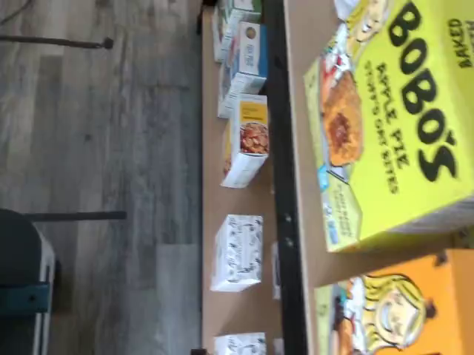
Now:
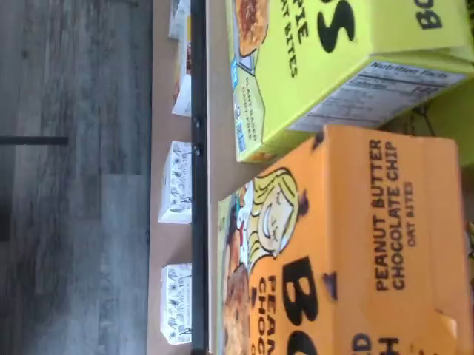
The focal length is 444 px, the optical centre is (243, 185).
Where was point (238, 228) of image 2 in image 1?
[348, 317]
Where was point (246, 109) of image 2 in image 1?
[340, 209]
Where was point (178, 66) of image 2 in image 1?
[229, 144]
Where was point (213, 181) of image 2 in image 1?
[309, 270]
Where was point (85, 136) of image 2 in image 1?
[141, 210]
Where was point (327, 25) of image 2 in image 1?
[429, 161]
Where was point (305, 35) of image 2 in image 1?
[405, 163]
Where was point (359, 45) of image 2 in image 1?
[463, 183]
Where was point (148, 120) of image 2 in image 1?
[198, 192]
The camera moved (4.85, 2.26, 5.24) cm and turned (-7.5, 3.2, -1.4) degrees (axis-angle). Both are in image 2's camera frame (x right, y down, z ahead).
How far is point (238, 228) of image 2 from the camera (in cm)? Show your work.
Match in image 1: (348, 317)
Lens distortion: small
Without the rotation = (348, 317) rotated by (7.5, -3.2, 1.4) degrees = (317, 257)
Disparity in x = 317 - 238 = 79 px
Pixels from centre = 317 - 243 = 74 px
Depth = (focal length * move right - pixels from centre * move ahead) / disparity = (444 * 4.85 - 74 * 5.24) / 79 = (2153.4 - 387.76) / 79 = 1765.64 / 79 = 22.3 cm
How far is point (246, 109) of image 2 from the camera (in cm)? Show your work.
Match in image 1: (340, 209)
Lens distortion: small
Without the rotation = (340, 209) rotated by (7.5, -3.2, 1.4) degrees = (314, 153)
Disparity in x = 314 - 246 = 68 px
Pixels from centre = 314 - 243 = 71 px
Depth = (focal length * move right - pixels from centre * move ahead) / disparity = (444 * 4.85 - 71 * 5.24) / 68 = (2153.4 - 372.04) / 68 = 1781.36 / 68 = 26.2 cm
